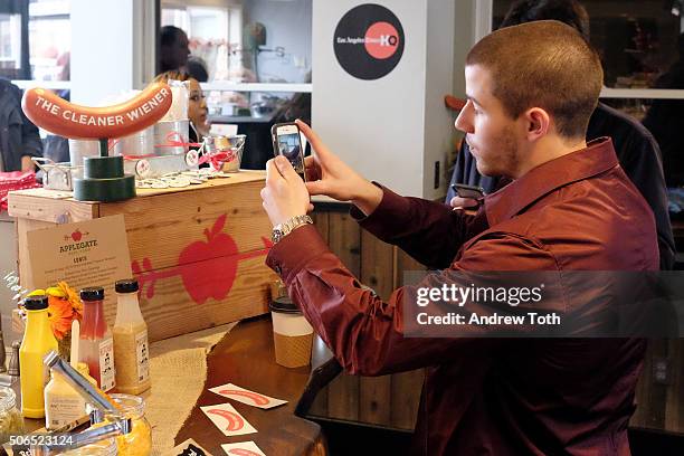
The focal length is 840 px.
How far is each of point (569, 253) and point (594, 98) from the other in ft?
1.00

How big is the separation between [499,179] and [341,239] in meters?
1.07

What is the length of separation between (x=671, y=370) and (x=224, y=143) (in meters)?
2.22

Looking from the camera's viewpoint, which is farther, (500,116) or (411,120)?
(411,120)

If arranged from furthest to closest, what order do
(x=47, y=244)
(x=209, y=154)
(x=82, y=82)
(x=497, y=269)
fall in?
(x=82, y=82) → (x=209, y=154) → (x=47, y=244) → (x=497, y=269)

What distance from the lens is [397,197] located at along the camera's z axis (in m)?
1.90

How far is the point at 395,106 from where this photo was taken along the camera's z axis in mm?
3461

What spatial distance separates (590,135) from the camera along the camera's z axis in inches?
108

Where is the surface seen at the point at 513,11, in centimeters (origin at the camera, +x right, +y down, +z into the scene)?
(65, -82, 316)

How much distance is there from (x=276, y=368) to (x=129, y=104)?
67cm

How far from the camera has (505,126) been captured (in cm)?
141

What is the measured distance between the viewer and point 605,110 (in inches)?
109

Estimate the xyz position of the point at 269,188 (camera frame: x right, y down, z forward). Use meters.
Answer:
(-0.13, -0.07, 1.53)

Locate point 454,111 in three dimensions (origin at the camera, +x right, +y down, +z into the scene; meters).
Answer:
(0.51, -0.53, 3.76)

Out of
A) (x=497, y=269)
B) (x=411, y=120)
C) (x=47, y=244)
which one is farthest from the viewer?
(x=411, y=120)

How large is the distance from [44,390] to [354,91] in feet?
7.59

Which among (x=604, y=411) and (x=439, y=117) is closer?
(x=604, y=411)

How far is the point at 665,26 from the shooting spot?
351 centimetres

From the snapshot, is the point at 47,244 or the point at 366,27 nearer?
the point at 47,244

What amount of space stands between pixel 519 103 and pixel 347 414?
8.72ft

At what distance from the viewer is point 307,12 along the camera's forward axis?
150 inches

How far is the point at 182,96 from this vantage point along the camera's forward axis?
2.20 meters

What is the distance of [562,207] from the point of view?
1.33 m
